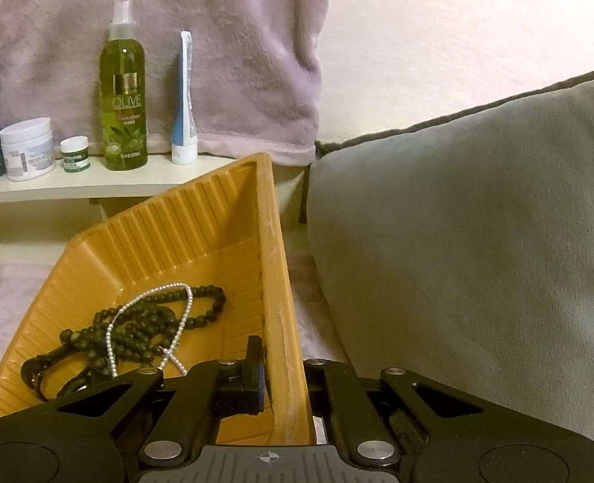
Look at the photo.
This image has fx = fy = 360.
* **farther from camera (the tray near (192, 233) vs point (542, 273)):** The tray near (192, 233)
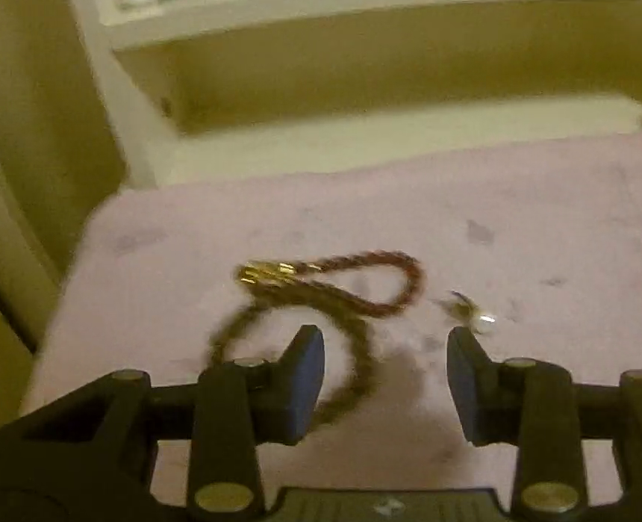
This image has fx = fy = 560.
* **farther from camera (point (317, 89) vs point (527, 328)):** Point (317, 89)
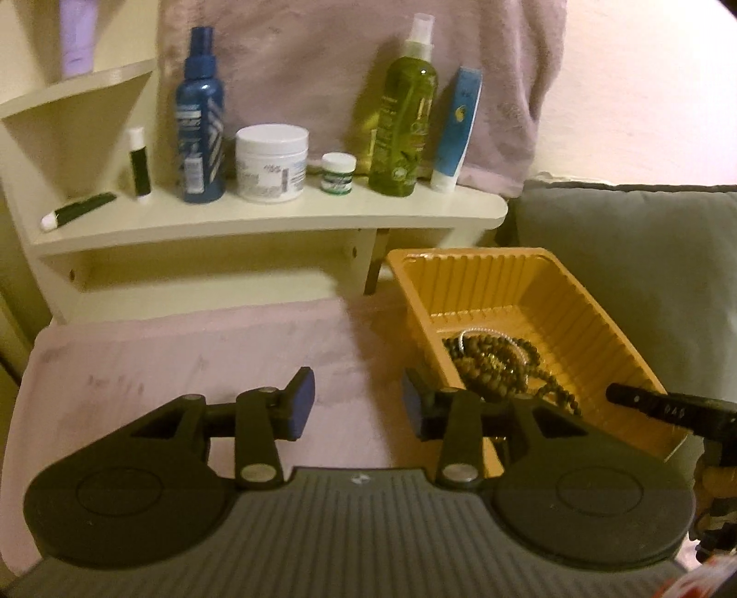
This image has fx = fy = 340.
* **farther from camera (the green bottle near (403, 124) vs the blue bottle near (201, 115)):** The green bottle
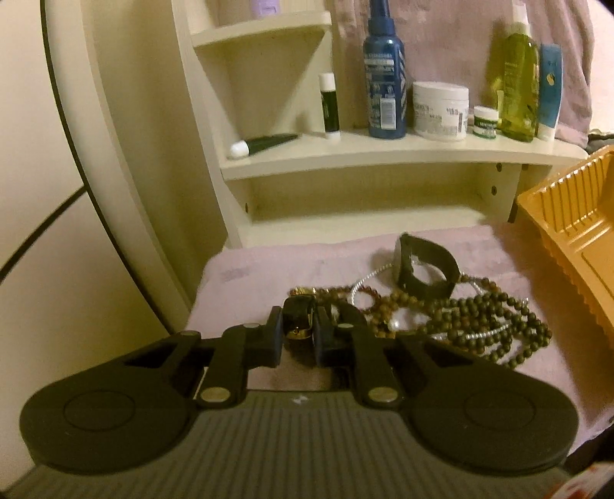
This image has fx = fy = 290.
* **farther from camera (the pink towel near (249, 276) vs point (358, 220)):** Point (358, 220)
